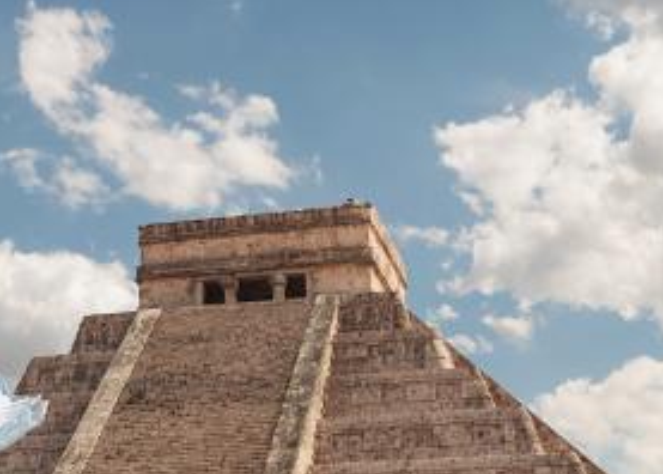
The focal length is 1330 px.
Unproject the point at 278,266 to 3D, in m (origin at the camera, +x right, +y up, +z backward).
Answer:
(-1.26, -0.72, -31.58)

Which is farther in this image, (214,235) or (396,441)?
(214,235)

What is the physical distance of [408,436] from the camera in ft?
77.6

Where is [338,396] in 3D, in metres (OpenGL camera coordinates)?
(0.14, -3.11, -25.78)

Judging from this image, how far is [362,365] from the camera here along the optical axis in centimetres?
2681

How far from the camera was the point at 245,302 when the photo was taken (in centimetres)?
3131

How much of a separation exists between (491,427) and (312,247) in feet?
31.2

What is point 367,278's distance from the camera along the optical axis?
103 ft

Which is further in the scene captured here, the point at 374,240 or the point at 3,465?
the point at 374,240

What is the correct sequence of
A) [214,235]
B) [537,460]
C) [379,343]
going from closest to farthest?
[537,460]
[379,343]
[214,235]

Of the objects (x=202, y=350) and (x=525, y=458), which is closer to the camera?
(x=525, y=458)

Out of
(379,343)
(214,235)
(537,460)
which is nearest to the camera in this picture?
(537,460)

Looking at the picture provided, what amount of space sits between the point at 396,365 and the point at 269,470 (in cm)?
511

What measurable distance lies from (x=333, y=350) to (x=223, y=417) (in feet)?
11.3

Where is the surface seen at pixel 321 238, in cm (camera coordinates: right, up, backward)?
(-24, -4, -3168)

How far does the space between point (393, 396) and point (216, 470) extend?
4.09 metres

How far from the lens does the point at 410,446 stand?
23482mm

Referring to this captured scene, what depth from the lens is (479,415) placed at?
2348 cm

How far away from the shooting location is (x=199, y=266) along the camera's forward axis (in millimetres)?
31784

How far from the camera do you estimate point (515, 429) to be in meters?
23.1

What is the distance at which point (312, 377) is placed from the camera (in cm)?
2567

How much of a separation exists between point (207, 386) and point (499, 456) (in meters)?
6.64

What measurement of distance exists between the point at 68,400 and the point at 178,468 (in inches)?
181
